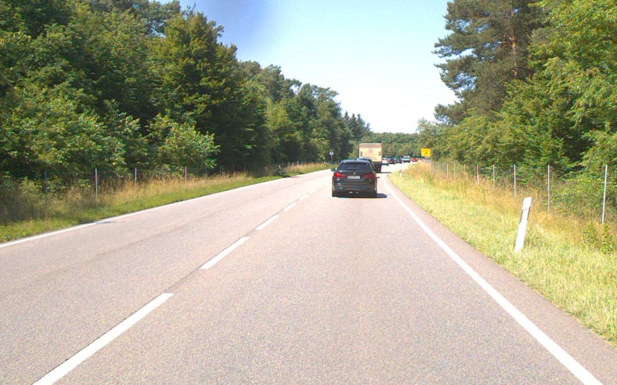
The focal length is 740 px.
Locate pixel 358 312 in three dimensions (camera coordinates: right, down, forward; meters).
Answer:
(0.51, 1.17, 7.58)

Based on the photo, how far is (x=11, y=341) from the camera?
632 cm

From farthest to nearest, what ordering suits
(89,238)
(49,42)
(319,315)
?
(49,42) > (89,238) > (319,315)

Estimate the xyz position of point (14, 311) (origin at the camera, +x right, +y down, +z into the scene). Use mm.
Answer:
(-2883, 1112, 7585)

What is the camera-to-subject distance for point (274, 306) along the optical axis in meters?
7.82

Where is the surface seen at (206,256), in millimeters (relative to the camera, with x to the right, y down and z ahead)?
(-1578, 951, 11716)

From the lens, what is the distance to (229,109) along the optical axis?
5780 centimetres

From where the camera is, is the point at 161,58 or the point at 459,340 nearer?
the point at 459,340

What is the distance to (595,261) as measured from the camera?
1006cm

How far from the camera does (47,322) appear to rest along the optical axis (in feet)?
23.2

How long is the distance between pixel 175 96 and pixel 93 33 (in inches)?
344

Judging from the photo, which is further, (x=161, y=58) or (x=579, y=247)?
(x=161, y=58)

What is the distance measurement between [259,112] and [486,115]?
98.4ft

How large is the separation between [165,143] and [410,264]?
38.9 metres

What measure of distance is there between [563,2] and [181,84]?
1735 inches

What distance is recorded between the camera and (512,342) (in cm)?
631

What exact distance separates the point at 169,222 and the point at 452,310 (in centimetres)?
1122

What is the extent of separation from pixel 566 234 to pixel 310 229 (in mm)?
5550

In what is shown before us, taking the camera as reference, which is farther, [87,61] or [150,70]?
[150,70]

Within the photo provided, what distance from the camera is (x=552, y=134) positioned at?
41.3m

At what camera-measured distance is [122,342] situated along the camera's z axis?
20.8 ft

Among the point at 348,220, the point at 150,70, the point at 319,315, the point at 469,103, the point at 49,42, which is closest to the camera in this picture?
the point at 319,315

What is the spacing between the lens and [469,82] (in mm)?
61098
